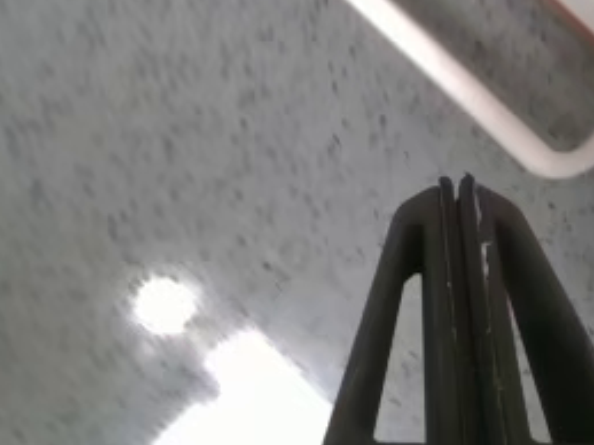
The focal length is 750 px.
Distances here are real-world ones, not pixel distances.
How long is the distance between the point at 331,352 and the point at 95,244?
0.336 feet

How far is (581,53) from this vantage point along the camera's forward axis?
0.886 feet

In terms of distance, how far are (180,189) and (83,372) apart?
84mm

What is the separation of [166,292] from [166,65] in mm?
88

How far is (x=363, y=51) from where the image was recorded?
0.284 meters

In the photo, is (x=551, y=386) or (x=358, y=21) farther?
(x=358, y=21)

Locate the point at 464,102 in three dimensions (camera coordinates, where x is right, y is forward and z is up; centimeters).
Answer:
(5.5, 24.0, 3.9)

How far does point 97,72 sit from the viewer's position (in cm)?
30.3

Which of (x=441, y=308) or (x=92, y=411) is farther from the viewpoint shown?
(x=92, y=411)

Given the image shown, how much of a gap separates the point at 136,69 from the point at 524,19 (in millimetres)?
150

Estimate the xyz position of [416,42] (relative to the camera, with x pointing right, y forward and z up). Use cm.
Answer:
(3.9, 24.1, 5.8)

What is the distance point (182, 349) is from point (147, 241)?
0.147 ft

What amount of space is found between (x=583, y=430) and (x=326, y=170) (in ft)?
0.701

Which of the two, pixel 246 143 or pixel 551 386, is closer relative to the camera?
pixel 551 386

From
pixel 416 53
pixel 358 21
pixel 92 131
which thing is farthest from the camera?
pixel 92 131

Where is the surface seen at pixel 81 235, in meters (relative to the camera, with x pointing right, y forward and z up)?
(-0.084, 0.307, -0.005)

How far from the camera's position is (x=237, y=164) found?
0.967ft

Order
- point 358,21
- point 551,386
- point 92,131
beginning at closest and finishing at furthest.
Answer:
point 551,386 → point 358,21 → point 92,131

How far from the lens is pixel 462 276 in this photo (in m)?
0.102

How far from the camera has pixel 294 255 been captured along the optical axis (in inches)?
11.53

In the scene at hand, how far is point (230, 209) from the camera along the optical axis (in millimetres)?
296

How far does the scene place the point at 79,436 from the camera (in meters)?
0.312

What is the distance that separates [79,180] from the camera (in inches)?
12.05
